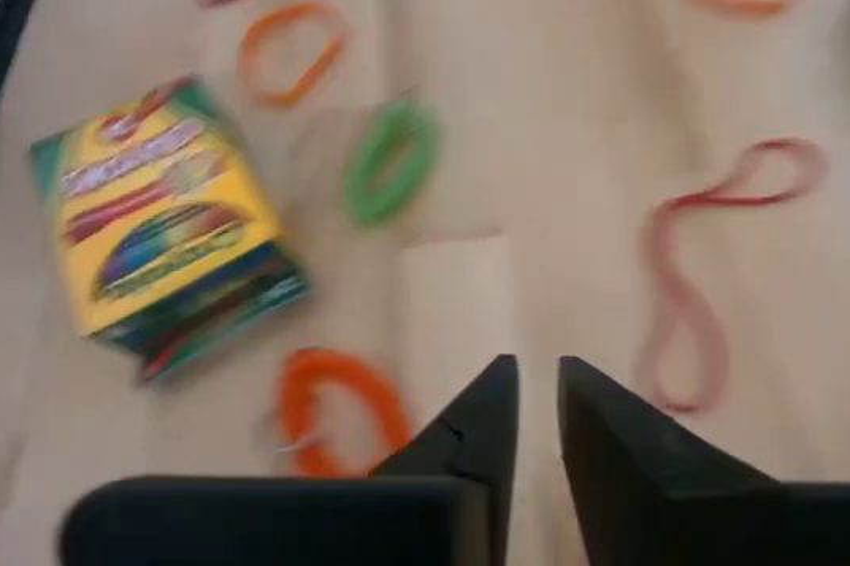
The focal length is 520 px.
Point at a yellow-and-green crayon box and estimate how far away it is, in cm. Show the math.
Location: (178, 267)
Endpoints: (62, 276), (257, 184)
Size in pixels = √((257 − 62)² + (276 − 184)²) = 216 px
Physical size ≈ 7.5 cm
Depth = focal length × physical size ÷ size in pixels = 520 × 7.5 ÷ 216 = 18.1 cm
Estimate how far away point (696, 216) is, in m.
0.212
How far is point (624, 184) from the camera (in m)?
0.220
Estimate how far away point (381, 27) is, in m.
0.264
